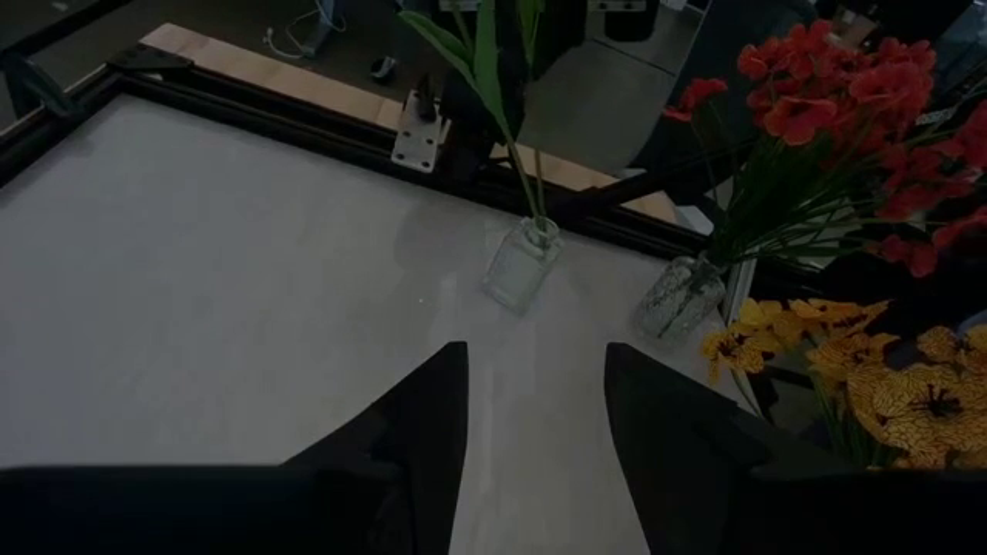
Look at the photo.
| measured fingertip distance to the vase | 45 cm |
